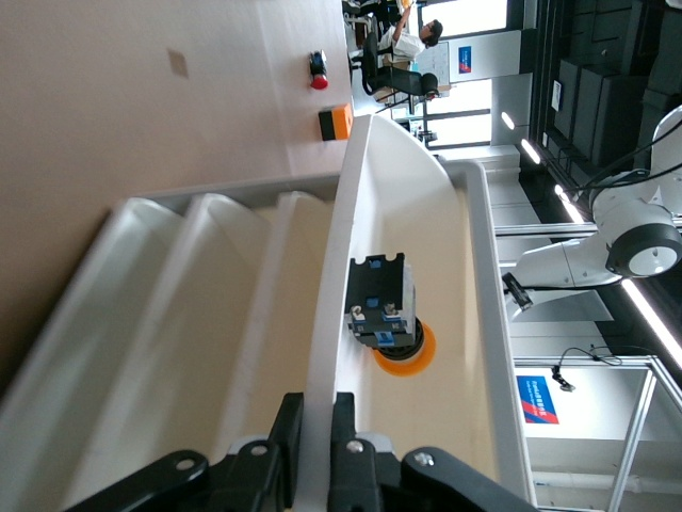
> I'd like the distance from the camera to the spot at pixel <224, 69>. (Unit: cm)
52.1
> Work out how far the spot at pixel <241, 125> is from the camera's viewpoint. (Unit: cm)
56.0
> which of the spot at pixel <60, 415> and the spot at pixel <159, 186> does the camera see from farther away
spot at pixel <159, 186>
